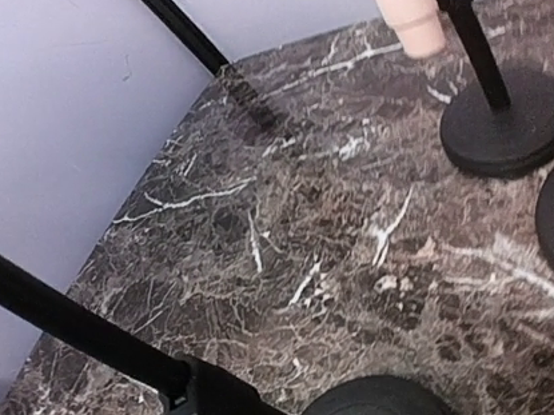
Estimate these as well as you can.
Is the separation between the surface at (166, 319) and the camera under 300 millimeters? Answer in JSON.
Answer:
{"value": false}
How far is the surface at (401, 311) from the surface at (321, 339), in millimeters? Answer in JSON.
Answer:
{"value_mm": 60}
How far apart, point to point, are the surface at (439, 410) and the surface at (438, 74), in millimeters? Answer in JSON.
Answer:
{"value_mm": 315}
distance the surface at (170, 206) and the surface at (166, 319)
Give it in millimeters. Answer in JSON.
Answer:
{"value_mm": 187}
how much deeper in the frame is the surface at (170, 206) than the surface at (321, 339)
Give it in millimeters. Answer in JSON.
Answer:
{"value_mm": 269}
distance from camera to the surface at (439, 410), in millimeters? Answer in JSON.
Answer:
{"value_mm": 212}
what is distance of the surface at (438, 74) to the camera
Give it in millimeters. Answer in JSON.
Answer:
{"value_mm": 412}
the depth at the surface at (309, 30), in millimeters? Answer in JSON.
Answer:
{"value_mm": 681}
